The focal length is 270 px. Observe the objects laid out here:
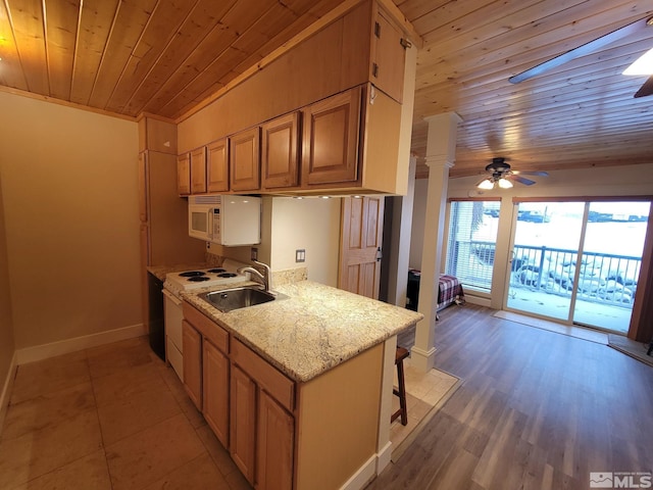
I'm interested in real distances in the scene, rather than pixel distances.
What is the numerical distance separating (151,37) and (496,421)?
3.62 meters

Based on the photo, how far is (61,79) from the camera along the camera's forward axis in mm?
2205

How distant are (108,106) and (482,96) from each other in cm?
348

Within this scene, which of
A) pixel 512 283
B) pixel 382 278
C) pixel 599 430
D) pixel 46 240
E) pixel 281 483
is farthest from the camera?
pixel 512 283

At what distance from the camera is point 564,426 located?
7.02 ft

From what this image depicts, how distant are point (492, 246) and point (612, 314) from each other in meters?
2.06

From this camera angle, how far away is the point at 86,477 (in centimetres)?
158

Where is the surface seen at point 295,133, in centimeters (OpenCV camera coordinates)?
(-18, -63, 154)

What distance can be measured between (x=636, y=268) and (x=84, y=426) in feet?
23.0

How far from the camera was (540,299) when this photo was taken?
16.8ft

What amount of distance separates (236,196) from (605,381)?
13.4 ft

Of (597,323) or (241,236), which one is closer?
(241,236)

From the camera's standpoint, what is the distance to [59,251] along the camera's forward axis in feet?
8.99

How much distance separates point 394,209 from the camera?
4035 millimetres

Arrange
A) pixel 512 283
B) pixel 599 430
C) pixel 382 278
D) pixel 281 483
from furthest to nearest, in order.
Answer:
1. pixel 512 283
2. pixel 382 278
3. pixel 599 430
4. pixel 281 483

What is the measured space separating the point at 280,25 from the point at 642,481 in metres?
3.52

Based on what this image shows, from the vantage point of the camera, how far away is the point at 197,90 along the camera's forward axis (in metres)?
2.31

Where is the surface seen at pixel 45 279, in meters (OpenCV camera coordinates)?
(-2.78, 0.34, 2.69)

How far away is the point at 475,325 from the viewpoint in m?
4.20

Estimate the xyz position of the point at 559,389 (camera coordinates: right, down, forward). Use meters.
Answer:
(2.26, 1.40, 2.63)

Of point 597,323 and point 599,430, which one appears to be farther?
point 597,323

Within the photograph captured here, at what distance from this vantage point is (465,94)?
6.83ft

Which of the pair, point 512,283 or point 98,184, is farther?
point 512,283
